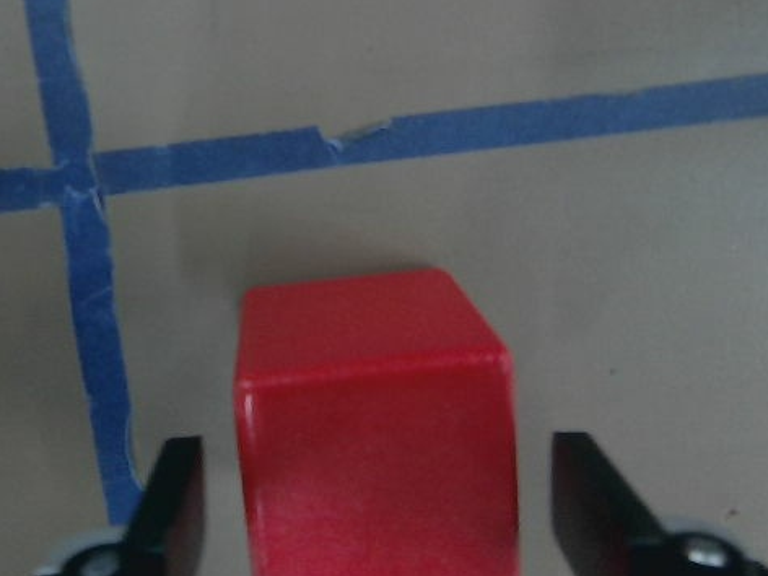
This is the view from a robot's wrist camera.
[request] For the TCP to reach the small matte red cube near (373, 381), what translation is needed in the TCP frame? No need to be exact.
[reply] 0 cm to the left, 3 cm up and 3 cm back
